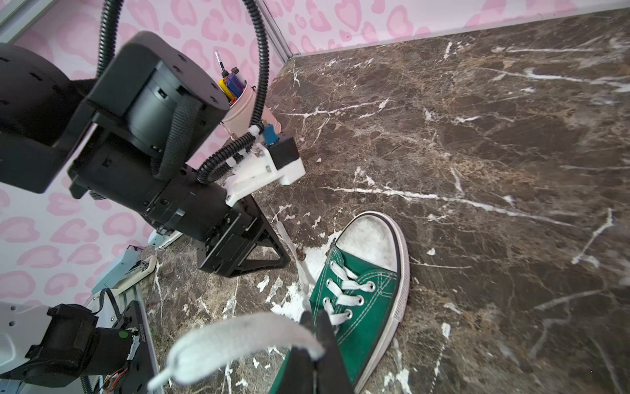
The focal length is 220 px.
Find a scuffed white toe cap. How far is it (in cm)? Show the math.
Pixel: (366, 240)
Opposite edges: (346, 227), (395, 249)
Span in pixels = sqrt((395 - 346)**2 + (249 - 227)**2) = 54 px
Real span ~ 5.7 cm
Depth = focal length * real span / span in pixels = 220 * 5.7 / 54 = 23.2 cm
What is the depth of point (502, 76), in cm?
29.3
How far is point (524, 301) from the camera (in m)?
0.184
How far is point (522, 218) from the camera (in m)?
0.211
